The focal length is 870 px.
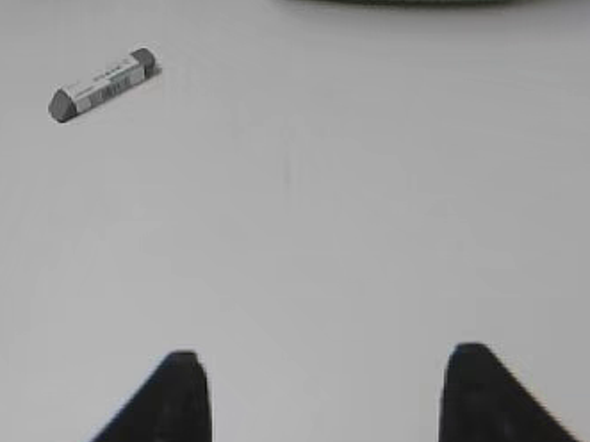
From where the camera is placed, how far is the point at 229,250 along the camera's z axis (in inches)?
16.62

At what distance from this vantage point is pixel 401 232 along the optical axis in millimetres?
422

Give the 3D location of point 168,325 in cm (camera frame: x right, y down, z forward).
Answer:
(-5.7, 4.7, 39.7)

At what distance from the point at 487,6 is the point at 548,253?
0.195 meters

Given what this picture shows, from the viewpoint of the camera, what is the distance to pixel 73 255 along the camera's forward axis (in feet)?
1.397

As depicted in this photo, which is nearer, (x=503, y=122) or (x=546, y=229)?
(x=546, y=229)

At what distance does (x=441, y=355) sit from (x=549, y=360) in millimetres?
46

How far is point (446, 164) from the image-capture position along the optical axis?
450 mm

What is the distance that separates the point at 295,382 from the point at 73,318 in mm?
107

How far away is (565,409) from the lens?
35.7 cm

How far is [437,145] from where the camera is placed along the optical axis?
45.9cm

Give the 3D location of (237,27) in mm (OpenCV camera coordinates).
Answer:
(-34, -117, 534)

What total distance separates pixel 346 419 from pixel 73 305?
0.138 m

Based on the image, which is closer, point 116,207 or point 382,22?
point 116,207

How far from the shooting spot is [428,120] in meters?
0.472

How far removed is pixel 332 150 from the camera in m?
0.462

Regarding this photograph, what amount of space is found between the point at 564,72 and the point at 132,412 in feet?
1.444

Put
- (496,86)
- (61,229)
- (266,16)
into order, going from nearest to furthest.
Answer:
(61,229)
(496,86)
(266,16)

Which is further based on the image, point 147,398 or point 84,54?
point 84,54

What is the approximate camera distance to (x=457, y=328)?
15.15 inches

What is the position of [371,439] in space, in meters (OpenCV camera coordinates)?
(0.031, 0.089, 0.354)

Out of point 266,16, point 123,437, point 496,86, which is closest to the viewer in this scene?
point 123,437

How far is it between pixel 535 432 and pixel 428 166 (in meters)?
0.363
